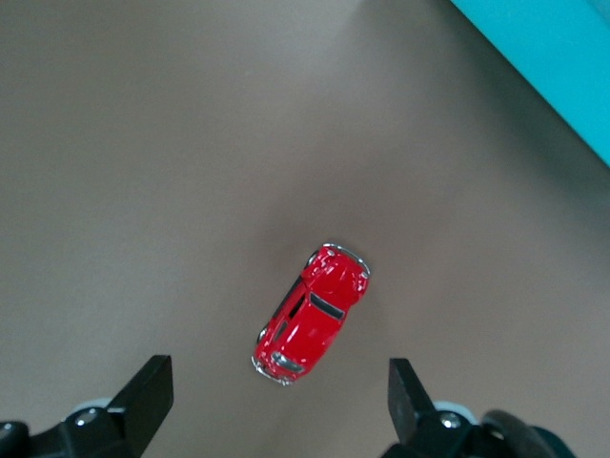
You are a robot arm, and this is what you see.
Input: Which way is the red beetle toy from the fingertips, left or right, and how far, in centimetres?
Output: Roughly 1.1 cm right for the red beetle toy.
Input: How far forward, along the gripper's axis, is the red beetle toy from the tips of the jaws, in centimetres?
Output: Something like 9.0 cm.
